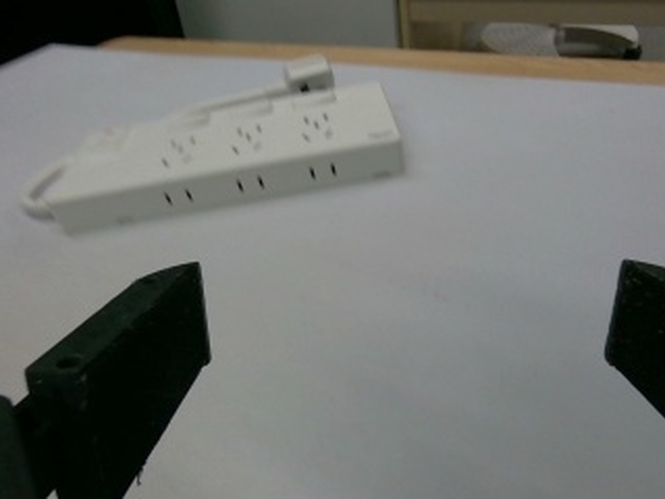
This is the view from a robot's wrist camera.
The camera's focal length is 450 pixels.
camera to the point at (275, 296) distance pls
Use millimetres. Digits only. 217
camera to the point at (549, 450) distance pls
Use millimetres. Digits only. 143
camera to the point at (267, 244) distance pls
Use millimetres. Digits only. 246
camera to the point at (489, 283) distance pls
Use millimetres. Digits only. 198
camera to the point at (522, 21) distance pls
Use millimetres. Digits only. 1260
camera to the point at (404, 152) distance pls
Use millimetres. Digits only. 291
